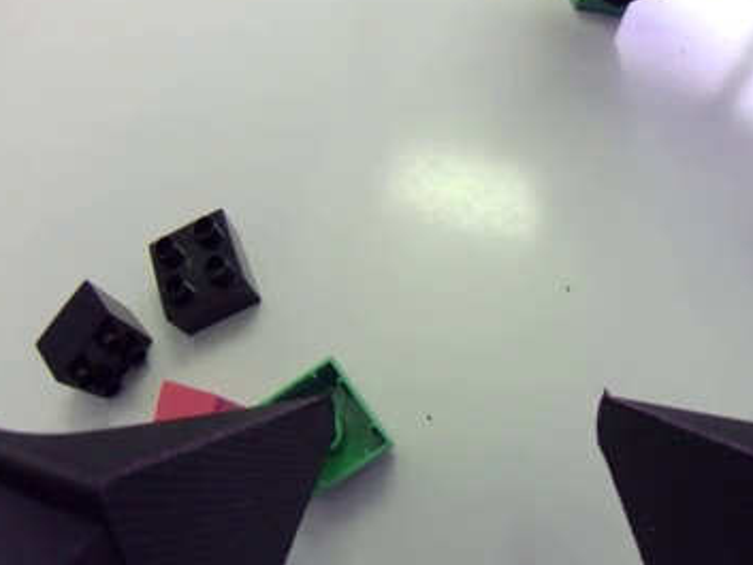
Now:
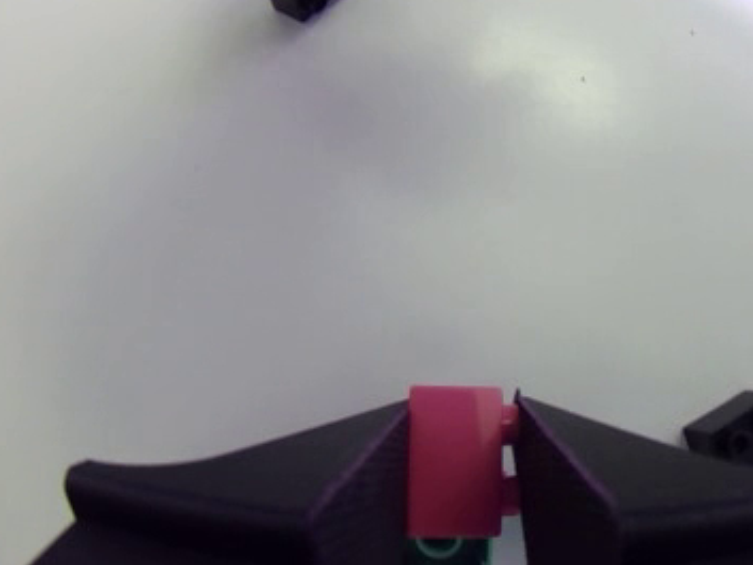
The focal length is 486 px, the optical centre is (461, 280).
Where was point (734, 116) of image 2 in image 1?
[627, 394]
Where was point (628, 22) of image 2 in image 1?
[479, 308]
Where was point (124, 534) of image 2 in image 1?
on the gripper
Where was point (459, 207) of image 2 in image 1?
out of view
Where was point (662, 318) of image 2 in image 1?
out of view
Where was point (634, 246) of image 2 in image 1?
out of view
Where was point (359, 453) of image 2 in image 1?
on the gripper
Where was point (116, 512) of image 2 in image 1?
on the gripper
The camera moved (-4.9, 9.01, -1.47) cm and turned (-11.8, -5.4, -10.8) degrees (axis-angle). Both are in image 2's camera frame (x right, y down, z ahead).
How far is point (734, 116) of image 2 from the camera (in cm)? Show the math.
In image 1: (627, 394)
Lens distortion: too large to triangulate
Estimated depth ≈ 17.7 cm
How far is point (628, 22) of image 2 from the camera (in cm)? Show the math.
In image 1: (479, 308)
Lens distortion: too large to triangulate
Estimated depth ≈ 18.1 cm
